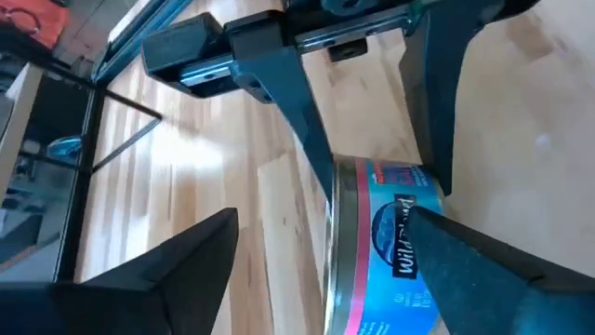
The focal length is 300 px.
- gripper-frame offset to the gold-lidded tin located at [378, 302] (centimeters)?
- 1.8 cm to the right, 2.6 cm down and 1.2 cm back
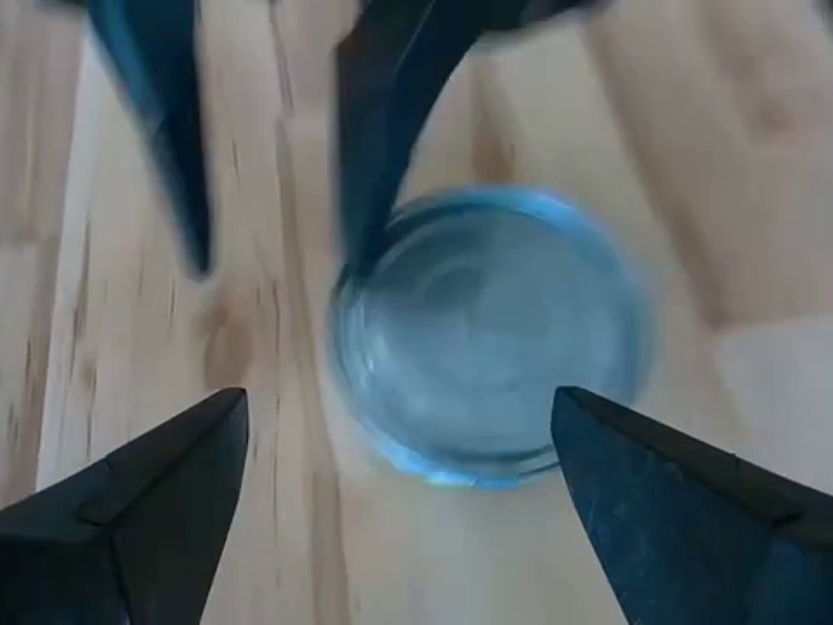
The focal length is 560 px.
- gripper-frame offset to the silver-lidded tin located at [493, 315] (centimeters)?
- 2.8 cm to the right, 0.2 cm up and 5.2 cm forward
